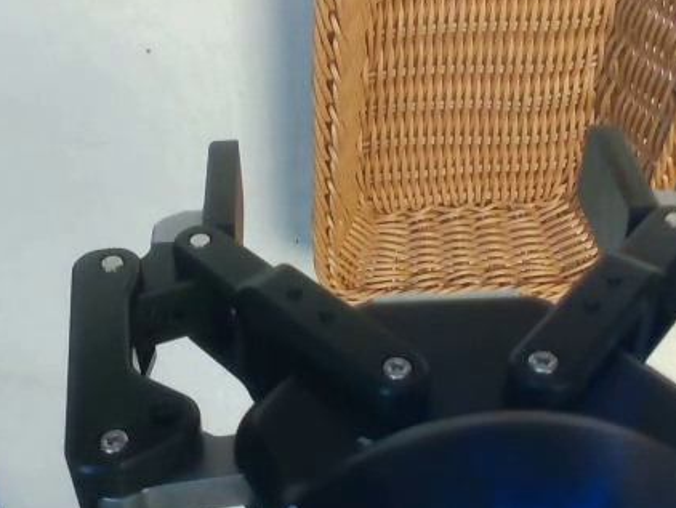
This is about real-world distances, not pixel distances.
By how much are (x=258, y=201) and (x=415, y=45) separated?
0.477 ft

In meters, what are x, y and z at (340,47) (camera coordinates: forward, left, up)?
(0.473, -0.001, 0.099)

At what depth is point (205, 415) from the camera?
754mm

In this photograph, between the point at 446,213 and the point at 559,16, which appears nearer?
the point at 559,16

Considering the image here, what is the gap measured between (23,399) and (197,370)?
136 mm

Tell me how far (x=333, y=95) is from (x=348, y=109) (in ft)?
0.105

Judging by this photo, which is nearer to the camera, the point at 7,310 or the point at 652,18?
the point at 652,18

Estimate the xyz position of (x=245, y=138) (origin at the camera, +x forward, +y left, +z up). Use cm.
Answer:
(57.9, 5.5, 6.8)

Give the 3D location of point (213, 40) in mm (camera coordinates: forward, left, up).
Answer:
(532, 67, 116)

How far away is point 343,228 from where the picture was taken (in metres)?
0.577

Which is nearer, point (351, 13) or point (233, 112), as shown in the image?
point (351, 13)

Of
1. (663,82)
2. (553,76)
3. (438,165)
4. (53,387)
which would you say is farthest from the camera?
(53,387)

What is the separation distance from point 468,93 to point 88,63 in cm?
21.2

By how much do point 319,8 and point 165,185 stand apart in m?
0.186

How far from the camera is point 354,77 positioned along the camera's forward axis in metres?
0.516

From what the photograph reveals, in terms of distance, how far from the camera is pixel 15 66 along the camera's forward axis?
53.1 centimetres

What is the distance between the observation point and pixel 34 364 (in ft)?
2.300

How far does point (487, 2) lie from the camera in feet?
1.705

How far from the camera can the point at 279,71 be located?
549 mm

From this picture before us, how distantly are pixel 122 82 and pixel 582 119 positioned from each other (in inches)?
10.38

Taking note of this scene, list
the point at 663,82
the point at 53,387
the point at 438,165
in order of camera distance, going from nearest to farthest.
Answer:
the point at 663,82 → the point at 438,165 → the point at 53,387

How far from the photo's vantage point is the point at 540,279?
23.70 inches

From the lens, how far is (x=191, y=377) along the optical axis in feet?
2.376
